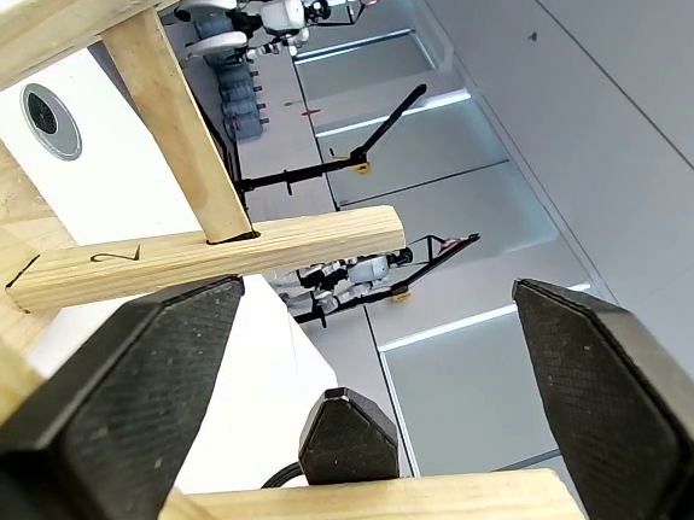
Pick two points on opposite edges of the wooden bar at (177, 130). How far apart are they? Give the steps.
True size ≈ 2.1 cm
Edges: (157, 141), (201, 119)
Size in pixels = √((201 − 157)² + (141 − 119)²) = 49 px
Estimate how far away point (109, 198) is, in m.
0.296
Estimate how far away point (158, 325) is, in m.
0.065
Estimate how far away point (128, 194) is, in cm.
32.4
